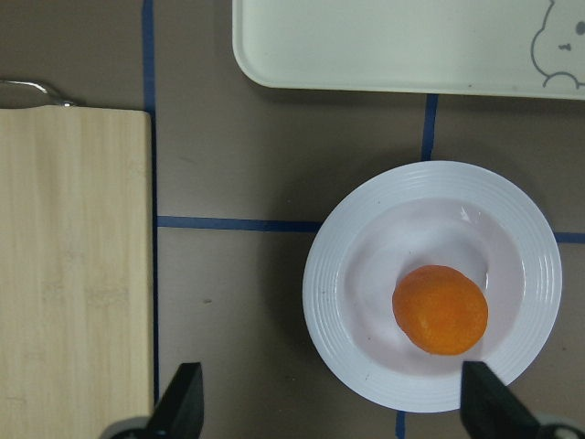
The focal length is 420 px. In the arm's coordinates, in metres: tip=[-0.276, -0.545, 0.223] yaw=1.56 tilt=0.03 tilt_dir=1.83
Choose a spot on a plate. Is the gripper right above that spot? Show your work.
Plate: pixel (452, 214)
Going straight down, the gripper lands at: (305, 265)
Error right in the picture ≈ 0.128 m
Error up in the picture ≈ 0.038 m
Picture right, in the arm's axes = (cos(yaw), sin(yaw)) = (cos(1.56), sin(1.56)) = (0.011, 1.000)
Picture up, in the arm's axes = (-sin(yaw), cos(yaw)) = (-1.000, 0.011)
Move = error right × picture right + error up × picture up = 0.128 × (0.011, 1.000) + 0.038 × (-1.000, 0.011) = (-0.037, 0.128) m
New position = tip + move = (-0.276, -0.545) + (-0.037, 0.128) = (-0.313, -0.417) m
Length of the move = √((-0.037)² + 0.128²) = 0.133 m
Lined up (within 0.02 m)? 0.133 ≥ 0.02, so no
